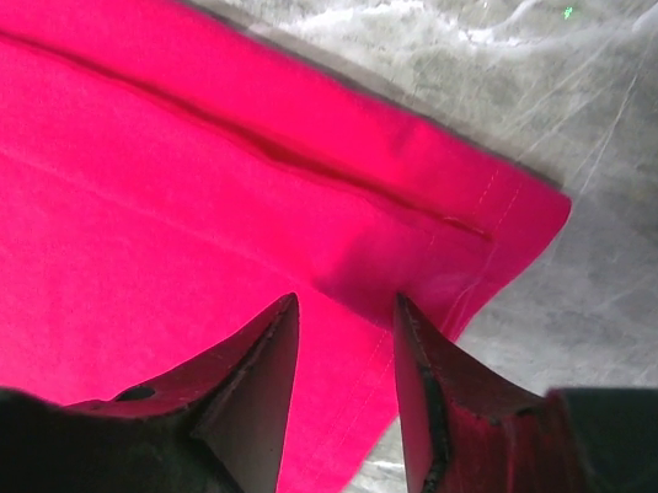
Input: How far back from the lens is the surface at <252, 203>? Roughly is fine. Spell it out.
Output: Six inches
Input: which is deeper the surface at <159, 325> or the surface at <380, 251>
Output: The surface at <159, 325>
Input: Now determine: the surface at <536, 134> or the surface at <550, 338>, which is farther from the camera?
Output: The surface at <550, 338>
